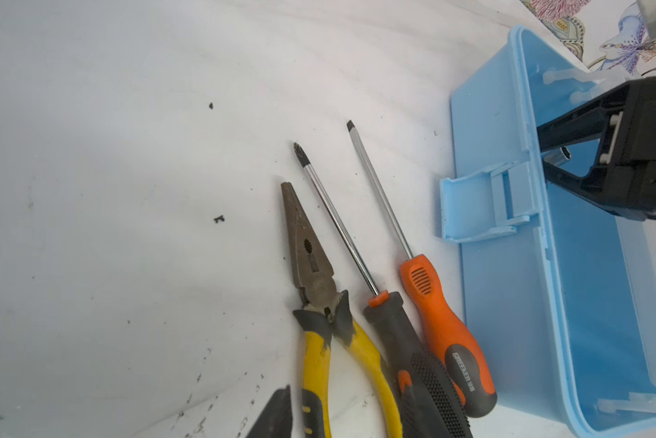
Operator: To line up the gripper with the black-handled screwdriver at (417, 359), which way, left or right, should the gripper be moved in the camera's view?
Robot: right
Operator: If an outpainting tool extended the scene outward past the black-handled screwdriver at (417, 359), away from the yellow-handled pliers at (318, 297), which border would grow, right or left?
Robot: right
